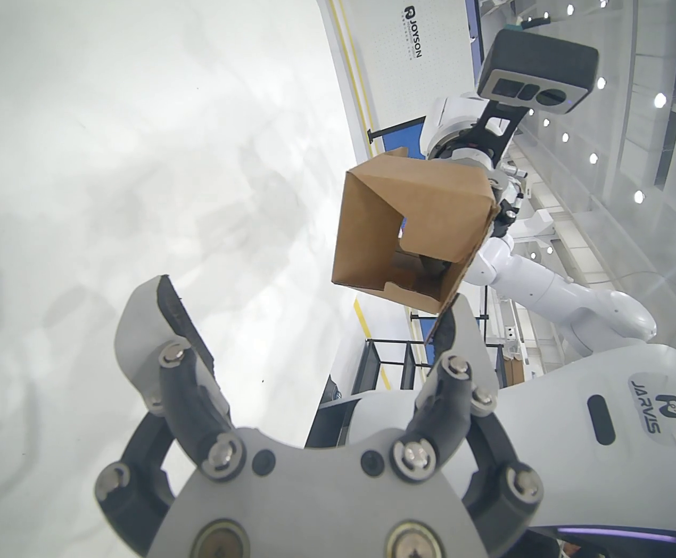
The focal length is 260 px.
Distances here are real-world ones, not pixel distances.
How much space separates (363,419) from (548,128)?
7.140m

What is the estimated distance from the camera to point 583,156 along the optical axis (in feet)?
14.787

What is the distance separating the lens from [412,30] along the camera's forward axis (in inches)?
87.10

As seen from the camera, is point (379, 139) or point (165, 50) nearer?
point (165, 50)

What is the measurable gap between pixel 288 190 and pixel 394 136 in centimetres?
297.8

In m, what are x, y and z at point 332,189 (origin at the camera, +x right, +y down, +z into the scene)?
(-0.012, -0.183, 0.524)

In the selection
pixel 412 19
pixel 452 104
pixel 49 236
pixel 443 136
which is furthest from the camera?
pixel 412 19

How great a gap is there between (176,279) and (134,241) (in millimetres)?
44

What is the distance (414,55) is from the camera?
2.335 meters

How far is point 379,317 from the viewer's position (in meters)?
2.815

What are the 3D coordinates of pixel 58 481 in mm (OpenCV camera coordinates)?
(-167, 121, 121)

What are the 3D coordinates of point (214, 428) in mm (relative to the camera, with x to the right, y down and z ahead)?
(-32, 39, 63)

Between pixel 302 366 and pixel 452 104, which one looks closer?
pixel 452 104

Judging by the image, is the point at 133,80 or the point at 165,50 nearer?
the point at 133,80

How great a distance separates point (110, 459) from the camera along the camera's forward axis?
0.150m

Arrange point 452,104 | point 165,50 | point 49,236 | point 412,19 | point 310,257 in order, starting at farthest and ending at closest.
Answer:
point 412,19, point 310,257, point 452,104, point 165,50, point 49,236

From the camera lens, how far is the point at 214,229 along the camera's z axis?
0.813ft

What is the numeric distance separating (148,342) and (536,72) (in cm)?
25.3

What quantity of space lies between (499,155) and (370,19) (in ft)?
9.896

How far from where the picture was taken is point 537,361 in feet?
13.829

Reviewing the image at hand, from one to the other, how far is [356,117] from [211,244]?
291.6 cm

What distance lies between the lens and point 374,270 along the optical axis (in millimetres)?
185

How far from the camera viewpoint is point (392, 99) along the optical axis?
2.636m
